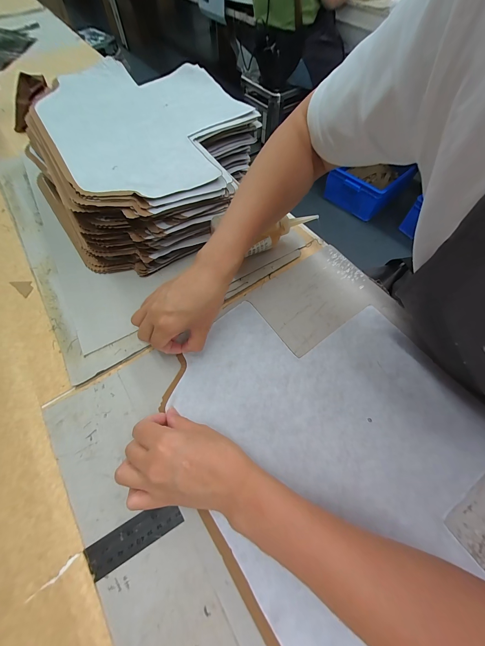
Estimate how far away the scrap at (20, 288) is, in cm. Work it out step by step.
Endpoints: (9, 284), (32, 284)
True size ≈ 3.5 cm
Apparent size = 32 - 9 = 23 px
Focal length ≈ 240 px
Distance = focal length * true size / apparent size = 240 * 3.5 / 23 = 36.5 cm
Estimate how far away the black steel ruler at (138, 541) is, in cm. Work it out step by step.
Endpoints: (89, 567), (178, 508)
True size ≈ 10.5 cm
Apparent size = sqrt((178 - 89)^2 + (567 - 508)^2) = 107 px
Distance = focal length * true size / apparent size = 240 * 10.5 / 107 = 23.6 cm
